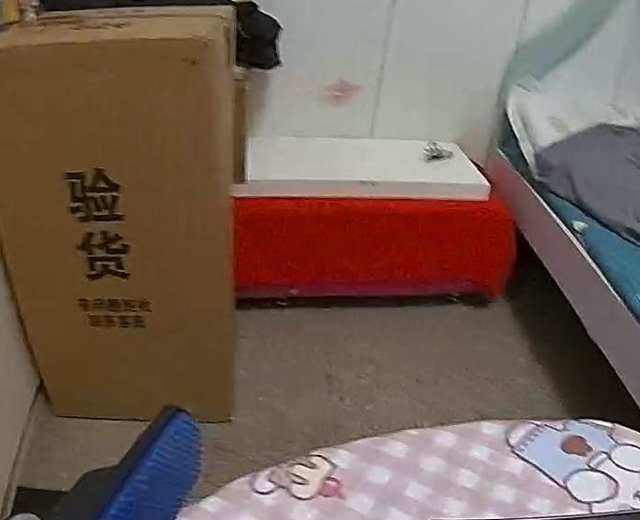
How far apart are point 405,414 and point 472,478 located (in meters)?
0.986

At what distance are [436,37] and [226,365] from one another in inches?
41.23

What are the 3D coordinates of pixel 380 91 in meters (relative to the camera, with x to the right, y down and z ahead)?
(0.166, -0.484, 1.574)

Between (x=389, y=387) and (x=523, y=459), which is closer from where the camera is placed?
(x=523, y=459)

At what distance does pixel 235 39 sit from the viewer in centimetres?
118.0

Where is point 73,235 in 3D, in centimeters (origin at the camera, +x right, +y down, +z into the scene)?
(-44.7, -4.1, 94.9)

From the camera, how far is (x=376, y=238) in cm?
141.9

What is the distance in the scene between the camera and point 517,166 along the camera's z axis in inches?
58.94

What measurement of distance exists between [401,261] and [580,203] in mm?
483

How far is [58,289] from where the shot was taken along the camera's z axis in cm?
100.4

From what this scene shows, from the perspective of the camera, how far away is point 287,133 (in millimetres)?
1625

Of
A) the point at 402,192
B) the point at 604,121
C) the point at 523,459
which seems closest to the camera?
the point at 523,459

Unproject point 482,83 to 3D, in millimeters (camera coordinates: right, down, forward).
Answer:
(470, -528, 1575)

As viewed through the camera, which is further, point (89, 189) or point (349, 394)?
point (349, 394)

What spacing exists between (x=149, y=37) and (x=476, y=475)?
737 mm

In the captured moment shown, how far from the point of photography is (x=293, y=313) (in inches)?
61.06

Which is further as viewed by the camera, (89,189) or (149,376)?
(149,376)

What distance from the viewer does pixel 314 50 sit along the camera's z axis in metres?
1.497

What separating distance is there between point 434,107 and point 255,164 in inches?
22.32

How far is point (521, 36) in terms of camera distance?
149.6cm

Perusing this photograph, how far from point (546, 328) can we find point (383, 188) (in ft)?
2.092

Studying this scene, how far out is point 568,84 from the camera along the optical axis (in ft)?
5.134

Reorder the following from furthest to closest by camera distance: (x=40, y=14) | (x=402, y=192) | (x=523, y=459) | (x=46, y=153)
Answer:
(x=402, y=192)
(x=40, y=14)
(x=46, y=153)
(x=523, y=459)
